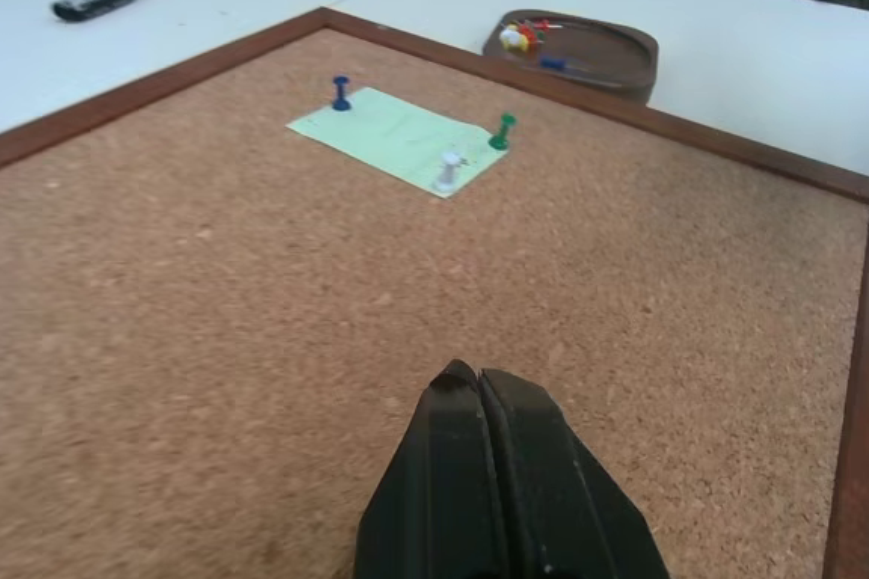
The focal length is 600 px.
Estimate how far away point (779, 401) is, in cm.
14.9
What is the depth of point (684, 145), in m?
0.242
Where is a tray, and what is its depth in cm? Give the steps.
Pixel: (577, 55)
Opposite edges: (498, 22), (656, 72)
Apparent span = sqrt((656 - 498)^2 + (72 - 22)^2) = 166 px
True span: about 9.2 cm
Depth = focal length * true span / apparent span = 600 * 9.2 / 166 = 33.3 cm
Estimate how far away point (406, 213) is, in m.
0.193
